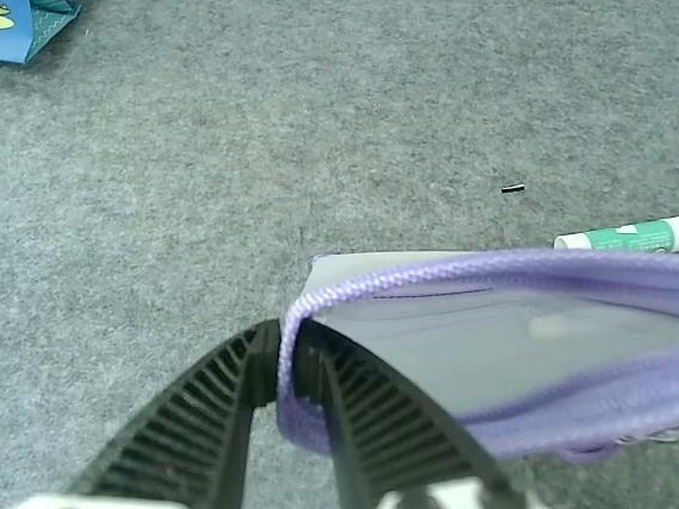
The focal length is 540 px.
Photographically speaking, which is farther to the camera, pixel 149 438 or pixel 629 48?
pixel 629 48

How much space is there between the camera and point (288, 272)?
0.902 ft

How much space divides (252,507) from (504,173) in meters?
0.211

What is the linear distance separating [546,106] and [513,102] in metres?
0.019

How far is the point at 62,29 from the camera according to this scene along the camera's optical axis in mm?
287

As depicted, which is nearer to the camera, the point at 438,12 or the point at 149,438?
the point at 149,438

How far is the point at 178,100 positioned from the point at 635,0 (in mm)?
272

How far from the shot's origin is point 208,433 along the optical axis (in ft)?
0.305

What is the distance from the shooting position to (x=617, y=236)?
0.289 m

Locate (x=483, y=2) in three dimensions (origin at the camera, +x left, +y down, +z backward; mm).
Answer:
(-83, -145, -314)

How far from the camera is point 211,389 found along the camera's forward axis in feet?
0.345

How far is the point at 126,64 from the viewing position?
28.6 centimetres

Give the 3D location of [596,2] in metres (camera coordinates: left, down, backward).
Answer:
(-0.150, -0.147, -0.321)

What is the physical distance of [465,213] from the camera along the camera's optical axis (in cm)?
29.1

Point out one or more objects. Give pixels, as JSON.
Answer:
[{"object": "purple zip pouch", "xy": [504, 351]}]

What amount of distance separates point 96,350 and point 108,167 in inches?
3.68

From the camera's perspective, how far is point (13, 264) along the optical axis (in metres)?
0.262
